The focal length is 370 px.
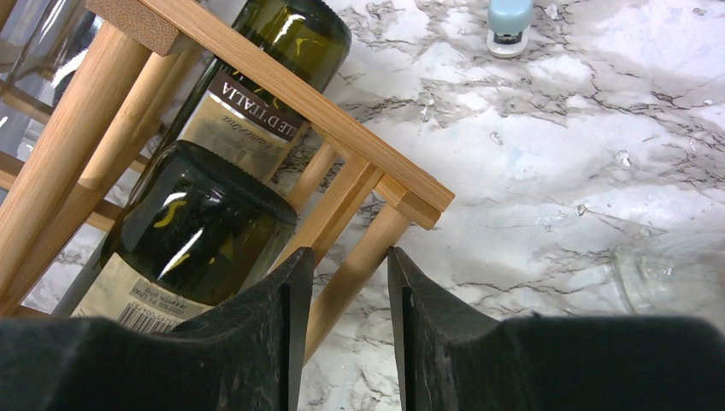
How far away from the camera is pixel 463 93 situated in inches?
11.62

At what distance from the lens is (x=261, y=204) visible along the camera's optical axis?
161mm

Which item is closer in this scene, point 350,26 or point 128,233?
point 128,233

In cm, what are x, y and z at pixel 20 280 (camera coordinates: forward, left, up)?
(11.8, 11.1, -2.3)

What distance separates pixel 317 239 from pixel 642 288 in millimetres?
229

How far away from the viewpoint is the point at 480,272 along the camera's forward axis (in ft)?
0.92

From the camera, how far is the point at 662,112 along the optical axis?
250 millimetres

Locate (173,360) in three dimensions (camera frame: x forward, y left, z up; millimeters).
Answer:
(46, 24, -19)

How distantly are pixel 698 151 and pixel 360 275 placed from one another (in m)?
0.25

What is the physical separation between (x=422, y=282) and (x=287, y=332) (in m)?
0.04

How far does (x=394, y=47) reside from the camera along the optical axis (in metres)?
0.32

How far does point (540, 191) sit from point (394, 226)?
0.570ft

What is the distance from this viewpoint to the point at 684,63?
24.8 cm

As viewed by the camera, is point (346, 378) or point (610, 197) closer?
point (610, 197)

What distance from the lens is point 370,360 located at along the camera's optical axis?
30.5cm

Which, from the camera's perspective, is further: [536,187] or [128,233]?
[536,187]

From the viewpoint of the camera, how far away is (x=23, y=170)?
106 mm

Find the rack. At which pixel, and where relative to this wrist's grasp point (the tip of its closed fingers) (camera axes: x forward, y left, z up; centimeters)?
(282, 90), offset (-3.9, 1.9, 5.4)
